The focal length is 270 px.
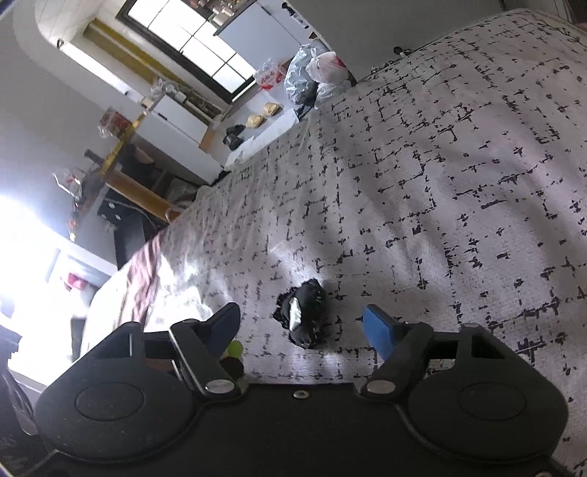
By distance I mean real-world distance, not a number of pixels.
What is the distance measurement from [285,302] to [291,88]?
1425mm

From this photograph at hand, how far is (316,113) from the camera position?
35.7 cm

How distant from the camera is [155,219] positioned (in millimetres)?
1246

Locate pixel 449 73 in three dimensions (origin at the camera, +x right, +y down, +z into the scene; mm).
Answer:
(155, -176, 214)

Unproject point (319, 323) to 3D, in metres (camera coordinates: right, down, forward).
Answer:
(0.013, 0.061, 0.198)

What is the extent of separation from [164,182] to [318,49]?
3.583 feet

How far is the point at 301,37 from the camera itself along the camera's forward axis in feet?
5.962

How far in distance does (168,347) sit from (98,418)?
43mm

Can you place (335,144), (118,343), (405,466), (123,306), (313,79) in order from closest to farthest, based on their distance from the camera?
1. (405,466)
2. (118,343)
3. (335,144)
4. (123,306)
5. (313,79)

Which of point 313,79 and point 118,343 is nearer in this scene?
point 118,343

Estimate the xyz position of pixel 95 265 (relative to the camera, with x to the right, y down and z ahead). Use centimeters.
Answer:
(-132.6, 14.7, 139.4)

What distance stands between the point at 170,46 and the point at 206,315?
312.7 centimetres

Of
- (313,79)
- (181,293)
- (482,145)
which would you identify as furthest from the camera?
(313,79)

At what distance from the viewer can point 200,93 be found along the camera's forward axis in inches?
102.47

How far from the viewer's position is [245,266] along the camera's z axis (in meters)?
0.307

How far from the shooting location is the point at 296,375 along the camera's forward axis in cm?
19.0

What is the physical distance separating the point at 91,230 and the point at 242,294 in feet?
5.197

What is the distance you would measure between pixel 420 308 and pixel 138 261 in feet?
2.400

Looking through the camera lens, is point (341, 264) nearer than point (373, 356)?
No

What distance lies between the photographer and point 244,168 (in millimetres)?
433

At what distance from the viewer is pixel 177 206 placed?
3.303ft

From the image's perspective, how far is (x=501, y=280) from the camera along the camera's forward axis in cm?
12.7

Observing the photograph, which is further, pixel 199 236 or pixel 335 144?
pixel 199 236
